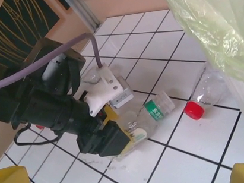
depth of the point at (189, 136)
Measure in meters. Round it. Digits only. 0.41
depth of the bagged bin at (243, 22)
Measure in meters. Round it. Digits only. 0.12
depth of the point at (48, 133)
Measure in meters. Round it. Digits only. 0.66
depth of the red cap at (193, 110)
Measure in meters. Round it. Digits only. 0.39
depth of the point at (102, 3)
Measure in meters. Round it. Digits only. 0.86
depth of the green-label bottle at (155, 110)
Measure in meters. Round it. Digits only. 0.44
